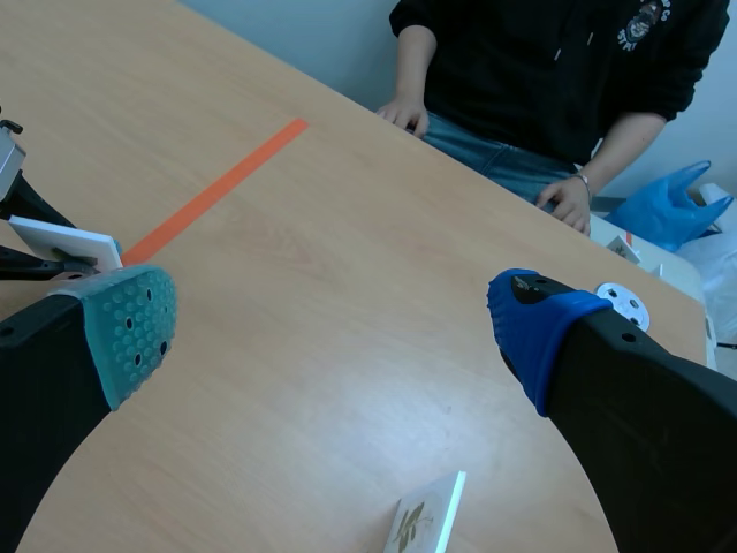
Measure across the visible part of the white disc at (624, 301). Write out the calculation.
Physical size: about 7.8 cm
Opposite edges: (601, 284), (650, 321)
Size in pixels = sqrt((650 - 601)^2 + (321 - 284)^2) = 61 px
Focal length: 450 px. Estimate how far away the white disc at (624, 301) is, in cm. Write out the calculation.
Distance = focal length * physical size / size in pixels = 450 * 7.8 / 61 = 57.5 cm
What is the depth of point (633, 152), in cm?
83.8
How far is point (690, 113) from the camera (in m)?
1.362
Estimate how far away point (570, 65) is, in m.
0.767
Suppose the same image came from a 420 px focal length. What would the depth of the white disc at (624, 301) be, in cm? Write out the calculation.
Distance = focal length * physical size / size in pixels = 420 * 7.8 / 61 = 53.7 cm
